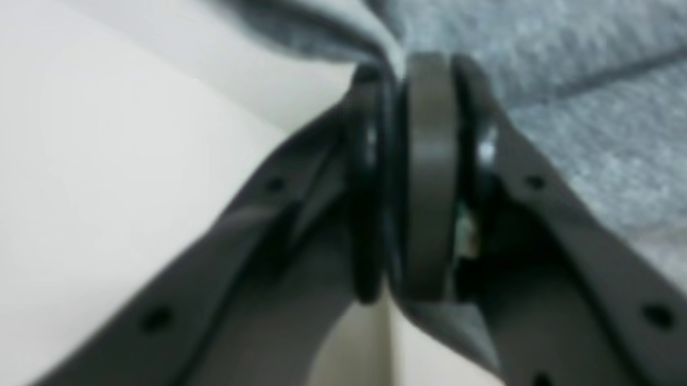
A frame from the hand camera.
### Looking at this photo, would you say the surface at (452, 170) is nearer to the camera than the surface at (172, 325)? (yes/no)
No.

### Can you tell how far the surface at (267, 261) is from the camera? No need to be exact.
8 centimetres.

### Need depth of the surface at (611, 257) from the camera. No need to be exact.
7 centimetres.

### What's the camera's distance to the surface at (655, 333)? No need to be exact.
6 centimetres.

